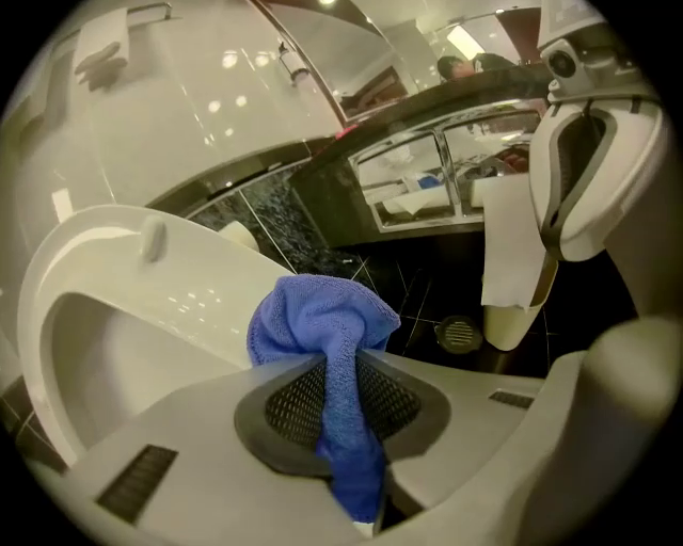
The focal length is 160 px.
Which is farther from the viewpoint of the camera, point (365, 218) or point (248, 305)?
point (365, 218)

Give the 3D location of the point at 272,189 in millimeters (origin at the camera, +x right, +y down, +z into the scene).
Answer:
(-158, -199, 349)

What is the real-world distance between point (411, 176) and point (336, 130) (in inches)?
18.50

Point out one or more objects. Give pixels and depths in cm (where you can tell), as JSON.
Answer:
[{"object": "floor drain", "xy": [460, 334], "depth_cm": 58.7}, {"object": "seat", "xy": [101, 278]}, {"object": "toilet paper holder", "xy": [511, 267]}, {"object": "cloth", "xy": [320, 320], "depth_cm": 10.2}]

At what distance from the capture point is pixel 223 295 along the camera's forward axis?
0.365 feet

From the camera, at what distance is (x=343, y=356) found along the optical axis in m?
0.095

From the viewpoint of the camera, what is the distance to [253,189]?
1.043 ft

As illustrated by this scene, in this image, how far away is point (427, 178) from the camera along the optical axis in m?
0.202

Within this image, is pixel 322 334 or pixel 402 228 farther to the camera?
pixel 402 228

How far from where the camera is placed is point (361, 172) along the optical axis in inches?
10.34

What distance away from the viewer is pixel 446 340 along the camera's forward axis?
0.602 metres

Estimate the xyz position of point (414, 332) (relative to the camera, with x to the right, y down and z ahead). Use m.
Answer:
(0.372, 0.296, 0.715)

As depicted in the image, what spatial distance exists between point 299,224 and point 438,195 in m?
0.322

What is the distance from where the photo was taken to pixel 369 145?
0.722ft

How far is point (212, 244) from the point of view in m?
0.100

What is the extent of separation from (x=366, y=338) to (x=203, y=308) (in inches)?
5.07

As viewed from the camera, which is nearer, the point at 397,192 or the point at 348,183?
the point at 397,192

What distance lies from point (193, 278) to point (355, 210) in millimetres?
308
